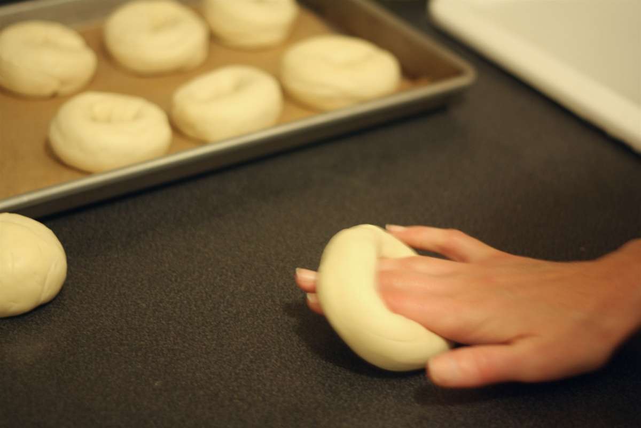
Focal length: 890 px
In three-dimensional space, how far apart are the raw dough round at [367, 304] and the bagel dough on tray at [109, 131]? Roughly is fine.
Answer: My estimate is 276 mm.
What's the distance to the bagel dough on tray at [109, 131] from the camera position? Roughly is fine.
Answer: About 677 mm from the camera.
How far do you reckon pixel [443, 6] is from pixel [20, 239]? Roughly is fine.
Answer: Around 528 mm.
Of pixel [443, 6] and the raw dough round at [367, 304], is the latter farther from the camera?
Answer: No
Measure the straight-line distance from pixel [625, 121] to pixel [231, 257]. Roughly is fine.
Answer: About 350 mm, straight-line.
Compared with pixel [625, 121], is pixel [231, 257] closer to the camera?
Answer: Yes
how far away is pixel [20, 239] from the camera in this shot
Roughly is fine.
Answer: Around 562 mm.
